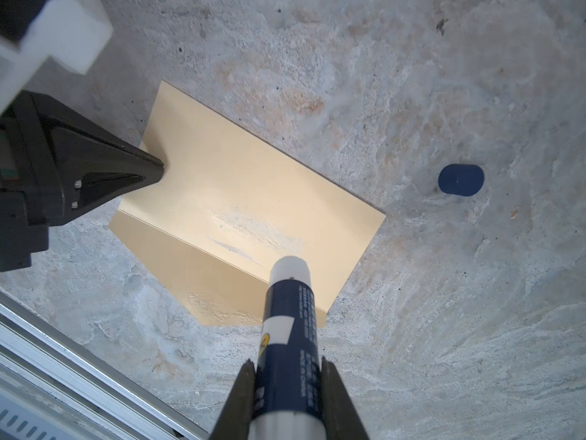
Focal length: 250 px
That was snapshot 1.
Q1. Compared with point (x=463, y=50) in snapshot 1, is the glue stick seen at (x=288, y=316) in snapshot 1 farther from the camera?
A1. no

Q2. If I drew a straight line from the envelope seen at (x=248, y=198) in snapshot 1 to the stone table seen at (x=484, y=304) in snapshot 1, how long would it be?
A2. 277 millimeters

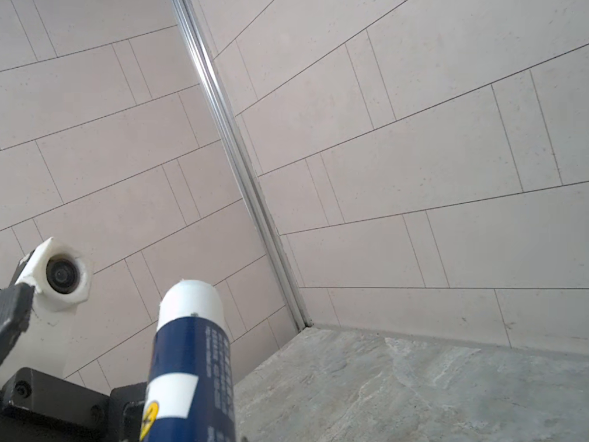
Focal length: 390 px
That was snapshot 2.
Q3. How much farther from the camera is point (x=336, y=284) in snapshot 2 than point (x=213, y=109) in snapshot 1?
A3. 635 millimeters

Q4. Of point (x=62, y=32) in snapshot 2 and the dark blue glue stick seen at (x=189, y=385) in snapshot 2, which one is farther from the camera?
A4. point (x=62, y=32) in snapshot 2

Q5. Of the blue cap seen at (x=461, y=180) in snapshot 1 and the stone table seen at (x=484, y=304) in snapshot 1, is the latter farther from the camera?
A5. yes

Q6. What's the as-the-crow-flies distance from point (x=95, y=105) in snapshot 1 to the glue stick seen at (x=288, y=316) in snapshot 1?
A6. 225 millimeters

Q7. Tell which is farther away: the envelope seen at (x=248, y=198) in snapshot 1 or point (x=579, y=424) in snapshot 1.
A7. point (x=579, y=424) in snapshot 1

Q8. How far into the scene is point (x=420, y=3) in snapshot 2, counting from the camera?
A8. 576 millimeters

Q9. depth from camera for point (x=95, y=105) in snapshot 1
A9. 203 millimeters

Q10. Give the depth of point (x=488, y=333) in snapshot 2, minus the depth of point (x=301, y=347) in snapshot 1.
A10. 581 millimeters

